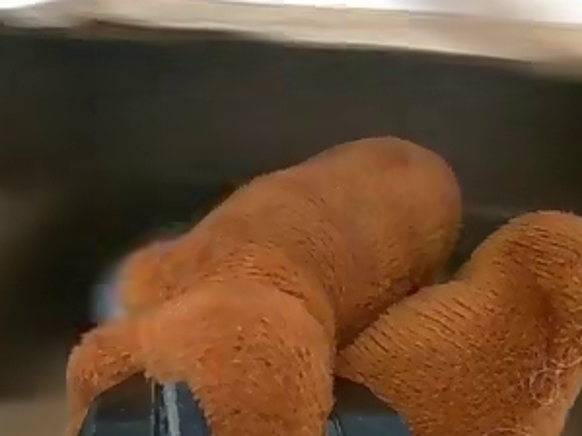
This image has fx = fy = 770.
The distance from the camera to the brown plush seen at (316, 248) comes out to 104 mm.
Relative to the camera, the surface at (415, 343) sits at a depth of 100 mm.
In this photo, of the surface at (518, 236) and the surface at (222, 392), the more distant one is the surface at (518, 236).
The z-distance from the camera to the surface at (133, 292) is 117 mm.
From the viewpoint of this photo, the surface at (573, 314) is 105 mm away.
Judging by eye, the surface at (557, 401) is 102 mm from the camera.
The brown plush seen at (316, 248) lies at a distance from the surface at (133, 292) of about 31 mm.
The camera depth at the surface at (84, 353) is 95 mm.
